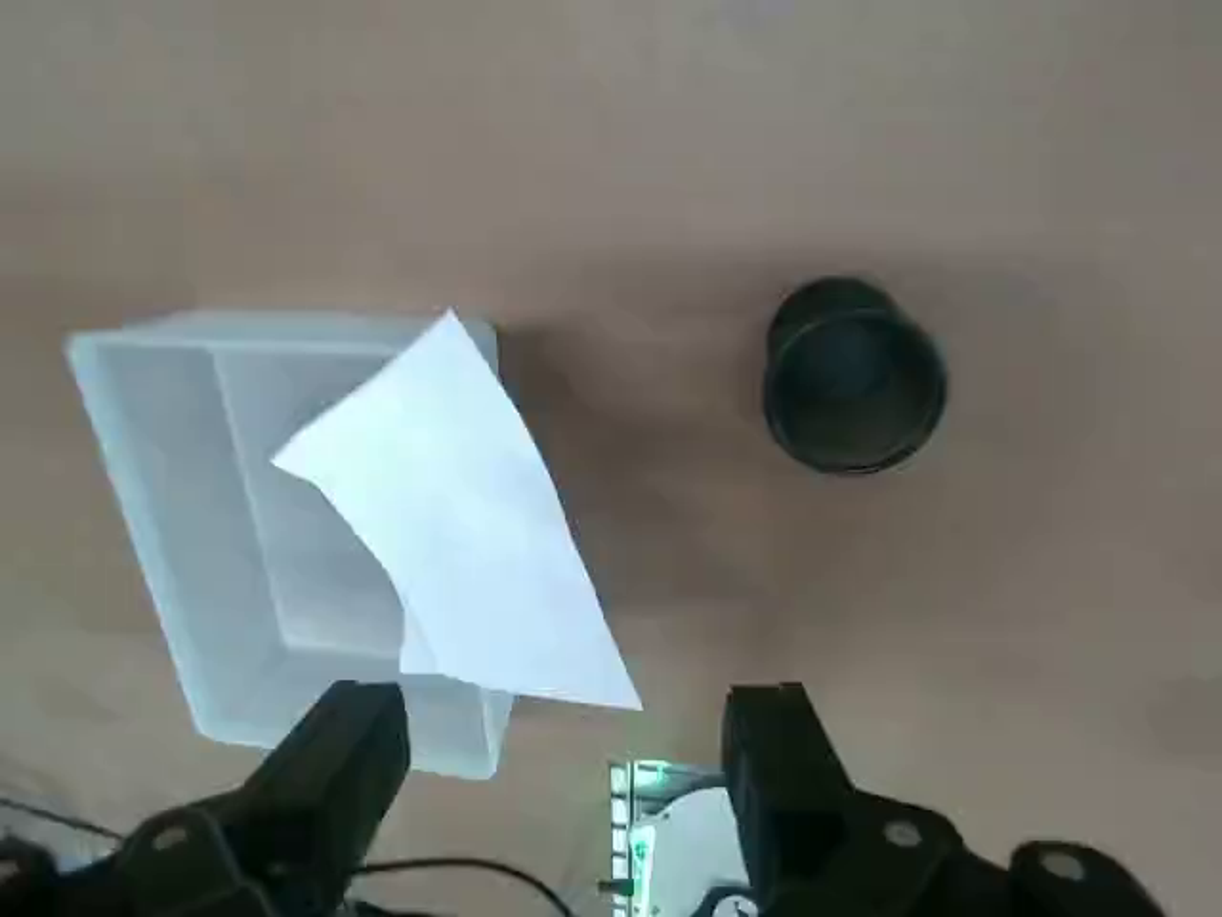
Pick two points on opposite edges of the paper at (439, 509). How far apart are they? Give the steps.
Actual size ~ 21.3 cm
Endpoints: (362, 384), (557, 697)
Size in pixels = sqrt((557 - 362)**2 + (697 - 384)**2) = 369 px
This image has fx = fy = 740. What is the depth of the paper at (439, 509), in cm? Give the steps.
Distance = focal length * actual size / size in pixels = 740 * 21.3 / 369 = 42.7 cm
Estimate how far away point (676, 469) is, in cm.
51.1
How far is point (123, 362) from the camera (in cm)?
46.7
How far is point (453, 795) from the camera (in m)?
0.699
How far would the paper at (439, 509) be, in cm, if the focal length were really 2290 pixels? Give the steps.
Distance = focal length * actual size / size in pixels = 2290 * 21.3 / 369 = 132.2 cm
